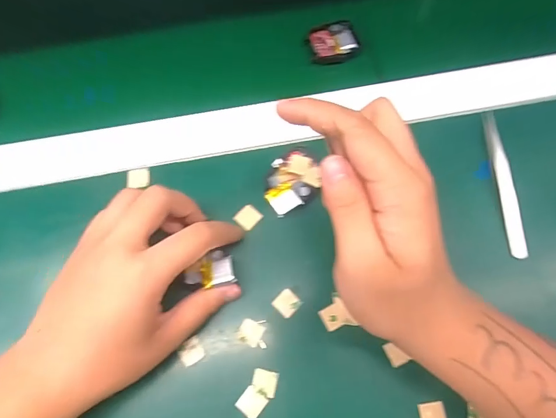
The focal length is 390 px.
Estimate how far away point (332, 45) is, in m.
0.342
